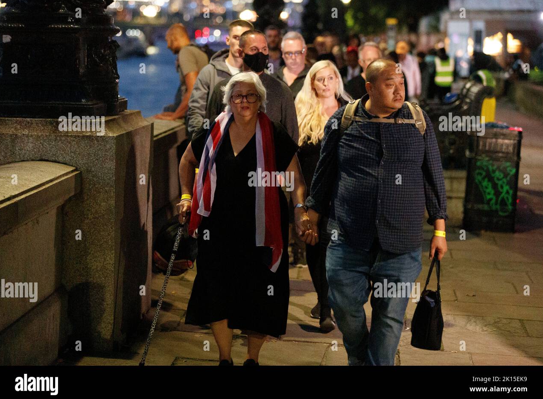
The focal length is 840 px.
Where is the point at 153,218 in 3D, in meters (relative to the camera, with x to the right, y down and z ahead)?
(-1.12, 0.18, 7.97)

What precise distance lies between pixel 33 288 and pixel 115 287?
30.7 inches

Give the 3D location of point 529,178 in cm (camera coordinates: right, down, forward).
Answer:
(409, -34, 1340)

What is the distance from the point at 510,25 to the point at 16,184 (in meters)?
50.6

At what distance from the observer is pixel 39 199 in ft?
15.1

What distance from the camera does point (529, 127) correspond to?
2193 cm

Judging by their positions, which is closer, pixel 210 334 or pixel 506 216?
pixel 210 334

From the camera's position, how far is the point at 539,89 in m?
24.3

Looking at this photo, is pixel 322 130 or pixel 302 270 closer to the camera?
pixel 322 130

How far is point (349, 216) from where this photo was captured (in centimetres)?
452

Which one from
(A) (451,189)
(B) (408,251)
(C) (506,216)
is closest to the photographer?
(B) (408,251)

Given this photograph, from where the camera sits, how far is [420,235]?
4.52m

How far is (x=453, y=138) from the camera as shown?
544 inches

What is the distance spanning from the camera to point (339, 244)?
15.1ft

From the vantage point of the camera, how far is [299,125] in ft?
21.3

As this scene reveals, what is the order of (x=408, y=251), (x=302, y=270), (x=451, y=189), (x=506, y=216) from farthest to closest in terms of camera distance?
(x=451, y=189) → (x=506, y=216) → (x=302, y=270) → (x=408, y=251)

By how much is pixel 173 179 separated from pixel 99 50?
3.35 meters

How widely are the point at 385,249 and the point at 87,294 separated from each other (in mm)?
2087

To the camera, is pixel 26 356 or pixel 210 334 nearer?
pixel 26 356

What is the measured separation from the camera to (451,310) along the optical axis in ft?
22.1

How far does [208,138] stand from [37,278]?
4.22 feet

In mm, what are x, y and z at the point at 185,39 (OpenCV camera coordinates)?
(-1007, -1869, 9875)
